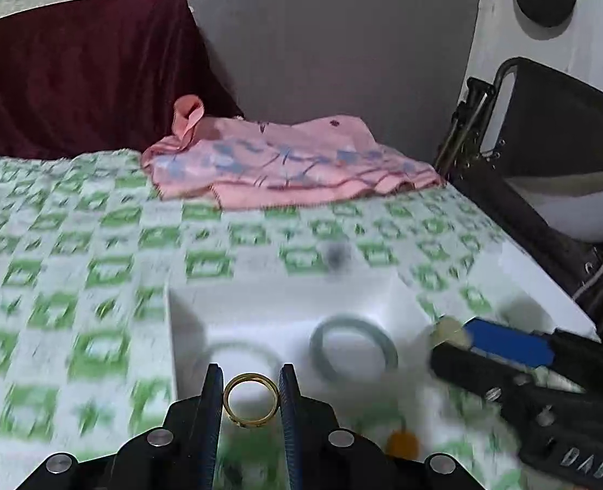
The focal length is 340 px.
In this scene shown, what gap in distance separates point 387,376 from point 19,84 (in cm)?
65.5

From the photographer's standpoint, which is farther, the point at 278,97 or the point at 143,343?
the point at 278,97

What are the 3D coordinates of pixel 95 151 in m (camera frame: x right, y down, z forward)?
(-0.336, -0.170, 0.471)

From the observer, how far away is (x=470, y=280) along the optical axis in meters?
0.37

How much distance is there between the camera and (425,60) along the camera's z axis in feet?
2.52

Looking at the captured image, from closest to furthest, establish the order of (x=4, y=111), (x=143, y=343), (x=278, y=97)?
(x=143, y=343) < (x=4, y=111) < (x=278, y=97)

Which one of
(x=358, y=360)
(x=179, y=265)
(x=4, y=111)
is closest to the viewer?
(x=358, y=360)

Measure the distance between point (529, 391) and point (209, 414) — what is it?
0.382 feet

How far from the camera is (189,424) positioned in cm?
7.3

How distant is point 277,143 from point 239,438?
0.53 metres

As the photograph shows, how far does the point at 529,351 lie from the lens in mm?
151

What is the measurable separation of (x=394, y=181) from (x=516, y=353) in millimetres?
394

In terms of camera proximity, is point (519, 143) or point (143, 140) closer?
point (143, 140)

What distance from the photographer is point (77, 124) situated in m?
0.44

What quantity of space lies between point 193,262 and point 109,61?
0.39 m

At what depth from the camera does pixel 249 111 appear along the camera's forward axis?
73.5cm

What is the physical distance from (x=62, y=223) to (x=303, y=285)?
28.0 cm

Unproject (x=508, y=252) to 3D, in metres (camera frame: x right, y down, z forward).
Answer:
(0.288, -0.001, 0.401)

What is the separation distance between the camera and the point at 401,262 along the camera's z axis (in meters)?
0.37

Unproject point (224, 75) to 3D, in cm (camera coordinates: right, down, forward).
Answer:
(-15.7, -38.7, 67.0)

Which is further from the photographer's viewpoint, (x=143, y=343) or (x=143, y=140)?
(x=143, y=140)

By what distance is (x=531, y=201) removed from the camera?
605 mm

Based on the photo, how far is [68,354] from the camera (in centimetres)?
18.4
